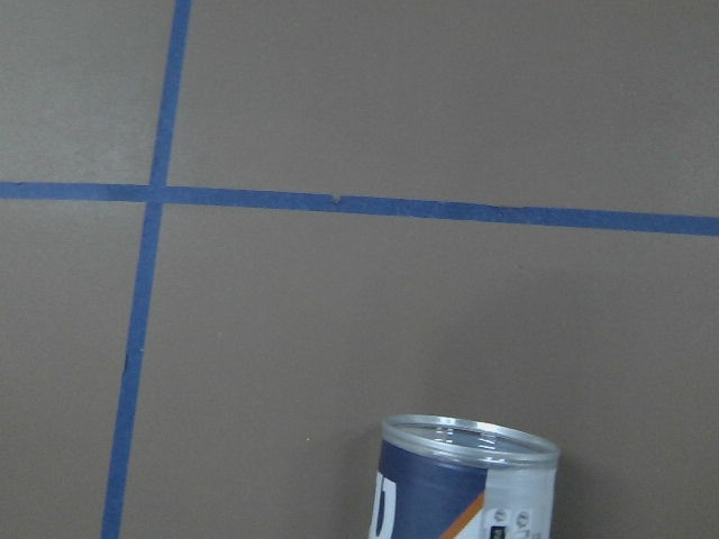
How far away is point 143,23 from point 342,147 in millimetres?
146

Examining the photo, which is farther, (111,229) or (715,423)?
(111,229)

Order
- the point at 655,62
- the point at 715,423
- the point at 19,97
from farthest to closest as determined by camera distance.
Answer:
the point at 19,97 > the point at 655,62 > the point at 715,423

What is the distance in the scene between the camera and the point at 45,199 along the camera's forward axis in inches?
11.86

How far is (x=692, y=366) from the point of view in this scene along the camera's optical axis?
266 mm

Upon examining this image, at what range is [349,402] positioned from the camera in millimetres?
275

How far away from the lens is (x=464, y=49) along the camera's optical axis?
0.297m

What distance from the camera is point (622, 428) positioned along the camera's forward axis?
10.40 inches

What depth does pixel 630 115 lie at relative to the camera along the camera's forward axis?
0.937 feet

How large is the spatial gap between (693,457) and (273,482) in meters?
0.213

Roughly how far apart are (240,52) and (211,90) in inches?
1.12

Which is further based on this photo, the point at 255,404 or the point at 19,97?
the point at 19,97

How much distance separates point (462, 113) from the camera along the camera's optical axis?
0.958ft

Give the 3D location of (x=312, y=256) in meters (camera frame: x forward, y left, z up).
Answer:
(0.287, 0.026, 0.008)

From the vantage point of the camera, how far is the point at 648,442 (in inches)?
10.33

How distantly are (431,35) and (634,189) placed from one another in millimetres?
141

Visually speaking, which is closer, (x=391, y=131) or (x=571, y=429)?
(x=571, y=429)

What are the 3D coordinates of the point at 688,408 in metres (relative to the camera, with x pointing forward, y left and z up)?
(0.263, -0.167, -0.069)

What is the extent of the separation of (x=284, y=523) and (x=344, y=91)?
0.237m

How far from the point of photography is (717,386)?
0.264 m

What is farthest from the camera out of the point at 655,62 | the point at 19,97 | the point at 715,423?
the point at 19,97

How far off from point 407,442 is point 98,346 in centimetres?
18.4

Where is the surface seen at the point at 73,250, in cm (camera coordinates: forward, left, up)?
(29.6, 16.2, 1.2)
